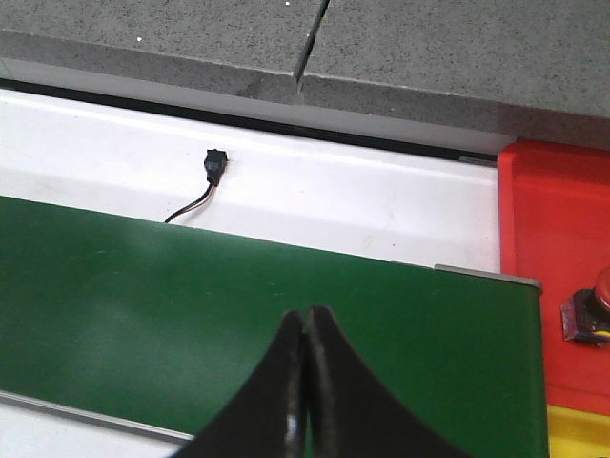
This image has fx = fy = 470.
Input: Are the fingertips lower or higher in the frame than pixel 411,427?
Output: In the frame, the fingertips appear higher than pixel 411,427.
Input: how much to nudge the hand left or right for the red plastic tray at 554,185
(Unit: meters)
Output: 0.251 m to the right.
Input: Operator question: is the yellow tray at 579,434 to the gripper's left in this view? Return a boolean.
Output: false
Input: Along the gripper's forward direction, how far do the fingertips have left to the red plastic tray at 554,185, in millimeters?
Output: 366 mm along the approach axis.
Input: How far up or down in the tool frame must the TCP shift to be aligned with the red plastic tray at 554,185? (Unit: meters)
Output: Shift 0.067 m down.
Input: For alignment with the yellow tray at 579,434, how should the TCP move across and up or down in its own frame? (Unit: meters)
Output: The gripper should go 0.200 m to the right and 0.200 m down.
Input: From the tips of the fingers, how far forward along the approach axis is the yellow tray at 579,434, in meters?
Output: The yellow tray at 579,434 is 0.173 m ahead.
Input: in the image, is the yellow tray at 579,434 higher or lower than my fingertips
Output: In the image, the yellow tray at 579,434 appears lower than the fingertips.
